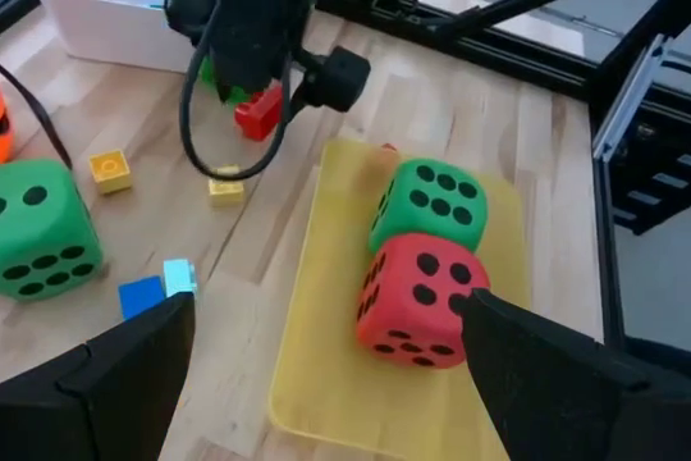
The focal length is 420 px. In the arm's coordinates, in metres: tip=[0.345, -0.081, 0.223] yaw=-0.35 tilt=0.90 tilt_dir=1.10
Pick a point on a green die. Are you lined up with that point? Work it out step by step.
Green die: at (21, 219)
Going straight down, the gripper lands at: (255, 422)
Gap right in the image ≈ -0.172 m
Gap up in the image ≈ 0.115 m
Image right, in the arm's axes = (cos(yaw), sin(yaw)) = (cos(-0.35), sin(-0.35)) = (0.939, -0.343)
Image up, in the arm's axes = (-sin(yaw), cos(yaw)) = (0.343, 0.939)
Move = gap right × image right + gap up × image up = -0.172 × (0.939, -0.343) + 0.115 × (0.343, 0.939) = (-0.122, 0.167) m
Target = tip + move = (0.345, -0.081) + (-0.122, 0.167) = (0.223, 0.086) m
Length of the move = √((-0.122)² + 0.167²) = 0.207 m
Lined up (within 0.02 m)? 0.207 ≥ 0.02, so no
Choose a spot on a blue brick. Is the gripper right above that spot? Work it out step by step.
Blue brick: at (140, 293)
Going straight down, the gripper lands at: (255, 422)
Gap right in the image ≈ -0.094 m
Gap up in the image ≈ 0.086 m
Image right, in the arm's axes = (cos(yaw), sin(yaw)) = (cos(-0.35), sin(-0.35)) = (0.939, -0.343)
Image up, in the arm's axes = (-sin(yaw), cos(yaw)) = (0.343, 0.939)
Move = gap right × image right + gap up × image up = -0.094 × (0.939, -0.343) + 0.086 × (0.343, 0.939) = (-0.059, 0.113) m
Target = tip + move = (0.345, -0.081) + (-0.059, 0.113) = (0.286, 0.032) m
Length of the move = √((-0.059)² + 0.113²) = 0.127 m
Lined up (within 0.02 m)? 0.127 ≥ 0.02, so no
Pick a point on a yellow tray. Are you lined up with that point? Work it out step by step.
Yellow tray: at (379, 407)
Going straight down, the gripper lands at: (255, 422)
Gap right in the image ≈ 0.098 m
Gap up in the image ≈ 0.011 m
Image right, in the arm's axes = (cos(yaw), sin(yaw)) = (cos(-0.35), sin(-0.35)) = (0.939, -0.343)
Image up, in the arm's axes = (-sin(yaw), cos(yaw)) = (0.343, 0.939)
Move = gap right × image right + gap up × image up = 0.098 × (0.939, -0.343) + 0.011 × (0.343, 0.939) = (0.096, -0.023) m
Target = tip + move = (0.345, -0.081) + (0.096, -0.023) = (0.441, -0.104) m
Length of the move = √(0.096² + (-0.023)²) = 0.099 m
Lined up (within 0.02 m)? 0.099 ≥ 0.02, so no
